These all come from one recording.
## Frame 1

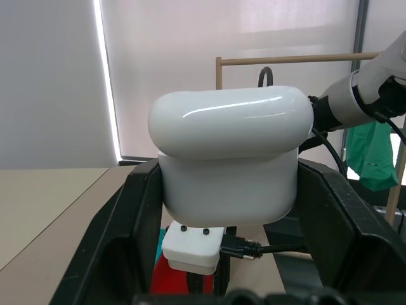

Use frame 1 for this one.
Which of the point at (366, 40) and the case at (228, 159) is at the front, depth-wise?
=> the case at (228, 159)
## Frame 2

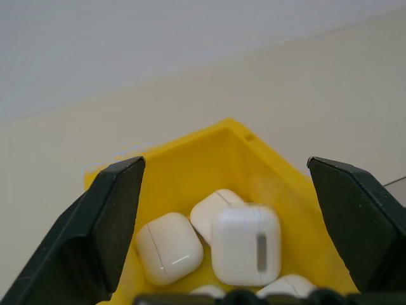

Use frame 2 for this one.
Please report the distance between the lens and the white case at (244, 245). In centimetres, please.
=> 16.4 centimetres
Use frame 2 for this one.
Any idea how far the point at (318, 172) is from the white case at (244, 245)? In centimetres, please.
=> 8.7 centimetres
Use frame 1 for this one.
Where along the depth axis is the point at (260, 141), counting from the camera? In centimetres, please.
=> 7.6 centimetres
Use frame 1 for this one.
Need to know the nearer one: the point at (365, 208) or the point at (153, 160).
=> the point at (365, 208)
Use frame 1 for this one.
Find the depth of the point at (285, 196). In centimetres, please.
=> 8.9 centimetres
